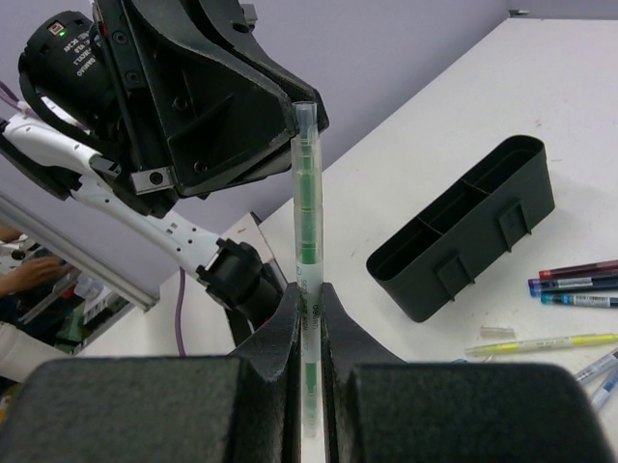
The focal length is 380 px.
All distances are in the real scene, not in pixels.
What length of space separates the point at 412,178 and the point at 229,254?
332 mm

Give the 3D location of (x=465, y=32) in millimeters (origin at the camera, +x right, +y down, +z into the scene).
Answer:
(331, -455, 833)

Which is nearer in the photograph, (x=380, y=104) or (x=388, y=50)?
(x=388, y=50)

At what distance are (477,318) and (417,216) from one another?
0.14 meters

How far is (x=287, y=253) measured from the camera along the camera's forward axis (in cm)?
70.6

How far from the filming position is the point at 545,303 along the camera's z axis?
0.40 metres

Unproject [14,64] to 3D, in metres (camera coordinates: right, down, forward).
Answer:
(-0.462, -0.266, 0.575)

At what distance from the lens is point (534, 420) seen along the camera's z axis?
1.21 inches

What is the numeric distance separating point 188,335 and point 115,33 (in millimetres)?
623

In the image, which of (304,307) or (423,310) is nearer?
(304,307)

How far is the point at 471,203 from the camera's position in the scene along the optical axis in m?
0.46

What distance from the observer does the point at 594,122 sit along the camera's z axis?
517mm

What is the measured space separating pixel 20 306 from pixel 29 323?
73 mm

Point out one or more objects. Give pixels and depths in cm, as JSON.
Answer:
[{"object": "teal pen", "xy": [584, 300], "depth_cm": 37.7}, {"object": "yellow-green highlighter", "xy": [541, 343], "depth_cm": 37.5}, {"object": "blue pen", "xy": [547, 290], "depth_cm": 40.2}, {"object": "green pen", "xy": [306, 193], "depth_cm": 12.6}, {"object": "black organiser", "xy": [463, 227], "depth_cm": 41.1}]

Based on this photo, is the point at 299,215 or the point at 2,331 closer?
the point at 299,215

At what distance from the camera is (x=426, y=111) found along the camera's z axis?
2.463ft

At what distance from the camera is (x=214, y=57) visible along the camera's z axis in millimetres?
138

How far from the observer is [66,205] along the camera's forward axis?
707 mm
